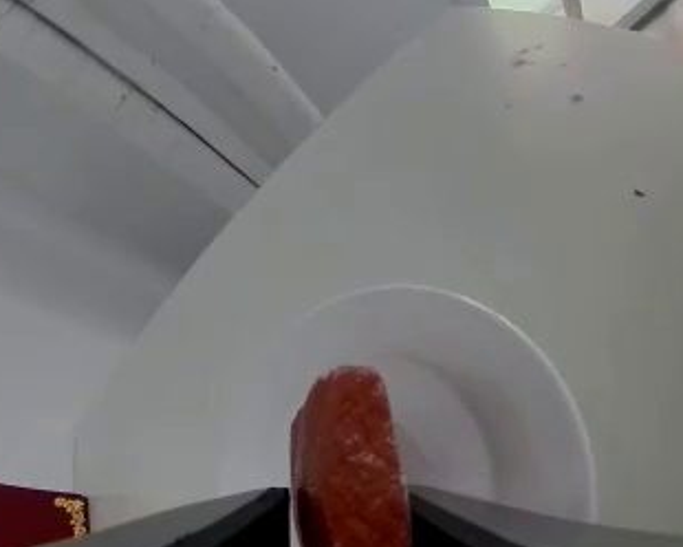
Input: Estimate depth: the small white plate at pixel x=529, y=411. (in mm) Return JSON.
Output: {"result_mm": 88}
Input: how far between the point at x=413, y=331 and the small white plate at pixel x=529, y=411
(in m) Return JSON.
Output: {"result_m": 0.050}
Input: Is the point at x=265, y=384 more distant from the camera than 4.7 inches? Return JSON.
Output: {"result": true}
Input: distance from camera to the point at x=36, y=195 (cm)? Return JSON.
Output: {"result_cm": 54.4}
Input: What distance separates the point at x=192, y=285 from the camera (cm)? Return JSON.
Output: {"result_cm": 26.8}
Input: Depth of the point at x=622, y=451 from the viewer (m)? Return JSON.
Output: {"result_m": 0.073}
